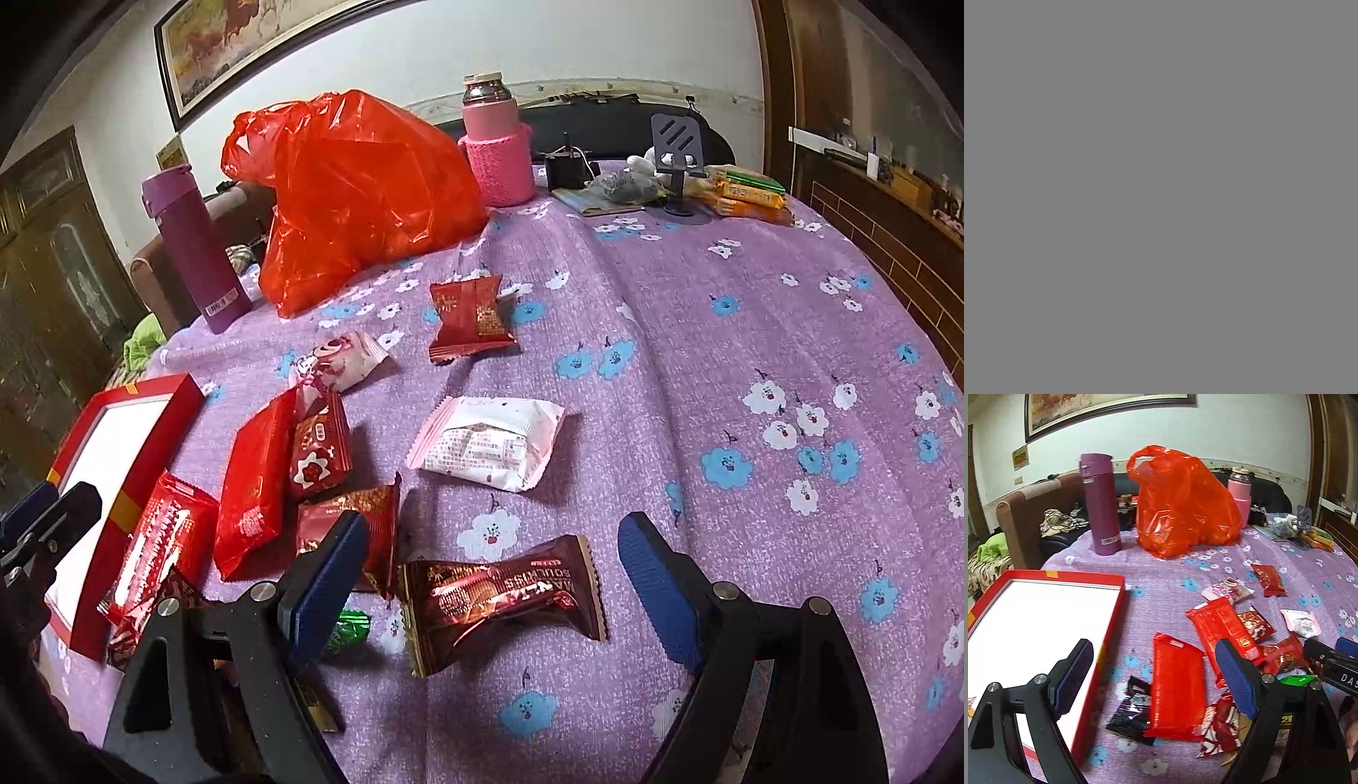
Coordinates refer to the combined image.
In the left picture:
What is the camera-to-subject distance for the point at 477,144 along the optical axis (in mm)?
358

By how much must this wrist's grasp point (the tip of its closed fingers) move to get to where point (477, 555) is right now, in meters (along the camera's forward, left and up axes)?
(0.013, 0.007, -0.020)

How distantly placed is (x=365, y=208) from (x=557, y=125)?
4.211 feet

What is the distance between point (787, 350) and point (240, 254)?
1583mm

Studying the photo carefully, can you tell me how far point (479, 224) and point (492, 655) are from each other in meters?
0.376

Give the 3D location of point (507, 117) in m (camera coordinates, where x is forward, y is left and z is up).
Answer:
(0.335, -0.018, 0.351)

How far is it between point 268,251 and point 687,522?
1.359 ft

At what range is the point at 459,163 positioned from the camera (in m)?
0.318

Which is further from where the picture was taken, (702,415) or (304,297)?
(304,297)

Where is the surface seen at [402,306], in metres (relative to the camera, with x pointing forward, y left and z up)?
(0.285, 0.072, 0.089)

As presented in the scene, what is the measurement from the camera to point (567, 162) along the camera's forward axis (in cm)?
40.7

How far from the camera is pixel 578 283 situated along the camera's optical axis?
9.66 inches

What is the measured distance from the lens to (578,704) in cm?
9.5

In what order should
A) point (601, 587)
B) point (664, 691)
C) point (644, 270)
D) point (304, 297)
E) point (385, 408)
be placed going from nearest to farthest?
1. point (664, 691)
2. point (601, 587)
3. point (385, 408)
4. point (644, 270)
5. point (304, 297)

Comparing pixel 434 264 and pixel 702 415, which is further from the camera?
pixel 434 264

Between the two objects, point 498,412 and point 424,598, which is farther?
point 498,412

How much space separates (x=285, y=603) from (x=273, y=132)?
378mm

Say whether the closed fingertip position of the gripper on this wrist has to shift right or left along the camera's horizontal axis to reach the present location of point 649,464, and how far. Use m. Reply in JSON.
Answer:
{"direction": "right", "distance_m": 0.063}

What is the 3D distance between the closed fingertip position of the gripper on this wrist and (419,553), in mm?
41

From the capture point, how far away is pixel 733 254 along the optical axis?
260mm

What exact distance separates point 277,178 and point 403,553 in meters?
0.354

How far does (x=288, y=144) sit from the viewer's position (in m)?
0.233

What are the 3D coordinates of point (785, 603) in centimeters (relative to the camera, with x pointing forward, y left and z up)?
(9.5, -11.3, -7.3)

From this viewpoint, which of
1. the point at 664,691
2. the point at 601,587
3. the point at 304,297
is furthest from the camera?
the point at 304,297

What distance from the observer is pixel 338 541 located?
0.298 ft

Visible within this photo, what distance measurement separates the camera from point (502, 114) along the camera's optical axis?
0.330 m

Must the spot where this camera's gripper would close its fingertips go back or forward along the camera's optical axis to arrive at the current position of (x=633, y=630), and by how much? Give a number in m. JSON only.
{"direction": "back", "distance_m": 0.021}
